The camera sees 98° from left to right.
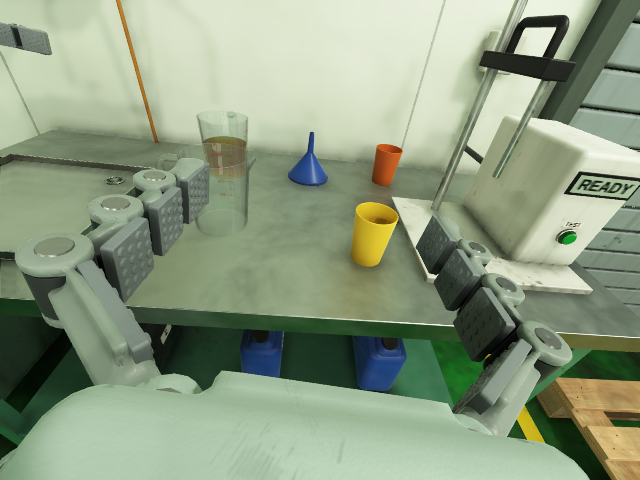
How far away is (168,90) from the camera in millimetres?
810

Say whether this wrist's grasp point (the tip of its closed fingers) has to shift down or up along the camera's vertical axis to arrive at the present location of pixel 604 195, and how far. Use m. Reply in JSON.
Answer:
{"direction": "up", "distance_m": 0.057}

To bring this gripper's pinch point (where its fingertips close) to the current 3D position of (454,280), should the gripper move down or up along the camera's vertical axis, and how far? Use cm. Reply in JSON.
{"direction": "down", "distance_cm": 3.5}

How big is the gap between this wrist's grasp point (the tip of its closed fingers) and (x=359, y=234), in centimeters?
34.1

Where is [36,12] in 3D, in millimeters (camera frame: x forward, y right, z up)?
(702, -712, 571)

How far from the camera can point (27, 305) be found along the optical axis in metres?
0.392

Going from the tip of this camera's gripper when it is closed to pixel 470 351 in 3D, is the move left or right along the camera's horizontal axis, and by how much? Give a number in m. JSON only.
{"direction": "right", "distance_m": 0.055}

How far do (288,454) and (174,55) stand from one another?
0.978 m

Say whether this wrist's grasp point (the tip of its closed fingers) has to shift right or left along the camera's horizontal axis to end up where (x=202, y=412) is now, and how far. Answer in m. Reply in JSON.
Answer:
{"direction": "left", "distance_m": 0.017}

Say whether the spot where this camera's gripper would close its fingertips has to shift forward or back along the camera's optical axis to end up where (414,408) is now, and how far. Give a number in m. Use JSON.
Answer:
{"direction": "back", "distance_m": 0.098}

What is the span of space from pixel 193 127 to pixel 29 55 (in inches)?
17.07

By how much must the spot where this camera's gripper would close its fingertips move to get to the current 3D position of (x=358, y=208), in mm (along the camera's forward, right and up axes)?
(349, 68, 39)

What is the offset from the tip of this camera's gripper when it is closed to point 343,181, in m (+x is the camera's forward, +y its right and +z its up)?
(0.659, 0.067, 0.152)

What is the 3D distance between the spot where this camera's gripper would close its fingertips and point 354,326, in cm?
32.2

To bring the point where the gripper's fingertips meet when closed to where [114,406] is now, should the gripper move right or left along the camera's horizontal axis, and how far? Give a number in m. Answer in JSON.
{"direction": "left", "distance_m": 0.027}

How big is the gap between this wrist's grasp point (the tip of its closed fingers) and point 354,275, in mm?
363

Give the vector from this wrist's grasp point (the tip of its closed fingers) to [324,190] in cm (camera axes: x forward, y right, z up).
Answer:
(60.0, 1.1, 11.5)

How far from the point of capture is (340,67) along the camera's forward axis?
2.561 ft

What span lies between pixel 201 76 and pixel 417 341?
121.8 centimetres

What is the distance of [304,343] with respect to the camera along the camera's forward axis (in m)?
1.104
